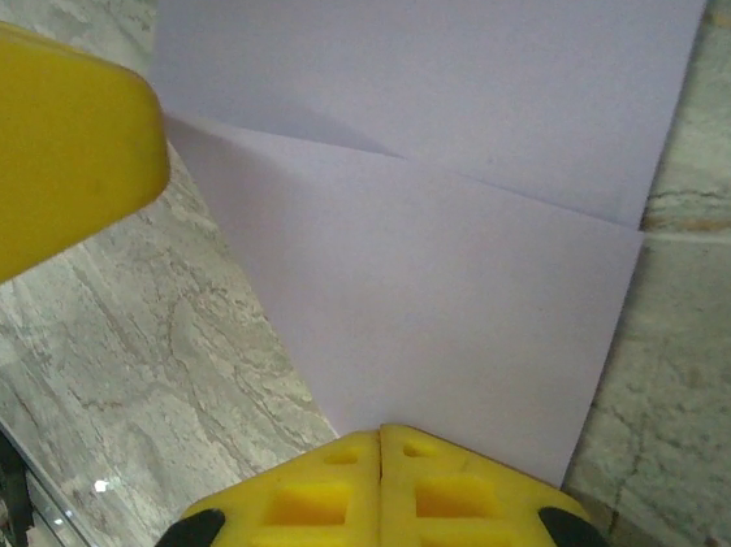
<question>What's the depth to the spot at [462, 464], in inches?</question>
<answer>3.0</answer>
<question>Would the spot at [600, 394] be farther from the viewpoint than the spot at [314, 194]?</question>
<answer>No.</answer>
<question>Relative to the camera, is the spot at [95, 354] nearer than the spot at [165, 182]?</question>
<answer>No.</answer>
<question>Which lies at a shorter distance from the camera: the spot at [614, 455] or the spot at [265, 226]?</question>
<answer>spot at [614, 455]</answer>
